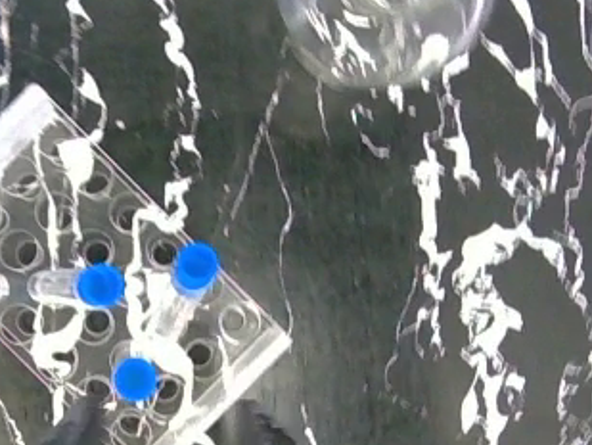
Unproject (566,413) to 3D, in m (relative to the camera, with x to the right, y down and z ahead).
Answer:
(0.113, 0.081, 0.328)

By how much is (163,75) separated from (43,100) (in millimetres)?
61

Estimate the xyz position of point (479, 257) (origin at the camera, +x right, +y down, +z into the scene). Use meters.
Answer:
(0.075, 0.016, 0.328)

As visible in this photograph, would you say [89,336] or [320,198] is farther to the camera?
[320,198]

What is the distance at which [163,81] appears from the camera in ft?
1.017

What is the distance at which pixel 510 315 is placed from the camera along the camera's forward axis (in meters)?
0.328

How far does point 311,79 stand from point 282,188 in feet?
0.152

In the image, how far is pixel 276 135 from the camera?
31.7 centimetres

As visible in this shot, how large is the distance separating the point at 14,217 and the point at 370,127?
0.493ft

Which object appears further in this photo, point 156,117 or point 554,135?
point 554,135

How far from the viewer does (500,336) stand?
0.326 meters

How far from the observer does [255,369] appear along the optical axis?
30.5 centimetres

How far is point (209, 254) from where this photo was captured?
22.2cm

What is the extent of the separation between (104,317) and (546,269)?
18.6cm

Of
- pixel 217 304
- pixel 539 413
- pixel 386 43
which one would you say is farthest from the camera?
pixel 539 413

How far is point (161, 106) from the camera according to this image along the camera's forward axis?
309mm

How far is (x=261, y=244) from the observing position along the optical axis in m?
0.311

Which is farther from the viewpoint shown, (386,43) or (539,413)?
(539,413)

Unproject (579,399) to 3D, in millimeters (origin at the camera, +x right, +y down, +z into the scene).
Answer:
(119, 75, 330)

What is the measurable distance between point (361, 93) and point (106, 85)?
105 millimetres

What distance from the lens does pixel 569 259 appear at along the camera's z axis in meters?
0.335

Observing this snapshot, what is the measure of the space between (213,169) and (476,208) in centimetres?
11.0

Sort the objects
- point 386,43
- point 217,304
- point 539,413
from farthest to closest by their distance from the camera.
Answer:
point 539,413, point 217,304, point 386,43
